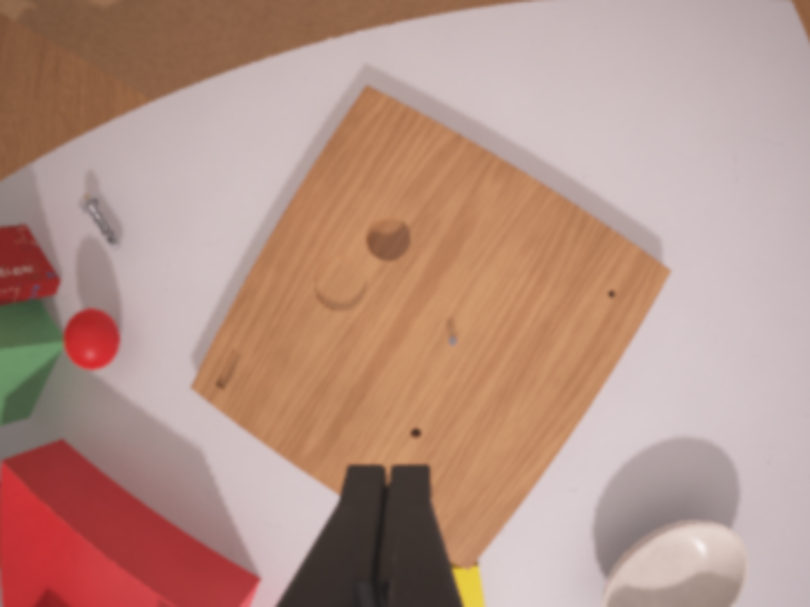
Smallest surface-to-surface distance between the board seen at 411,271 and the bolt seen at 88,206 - 10.5 cm
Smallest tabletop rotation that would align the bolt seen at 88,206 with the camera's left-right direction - 46 deg
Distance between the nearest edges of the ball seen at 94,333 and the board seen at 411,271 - 6.4 cm
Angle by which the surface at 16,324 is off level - 90 deg
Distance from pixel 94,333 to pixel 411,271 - 21.2 cm
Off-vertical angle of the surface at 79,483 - 0 deg
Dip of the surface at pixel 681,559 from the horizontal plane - 0 deg
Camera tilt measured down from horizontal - 82 deg
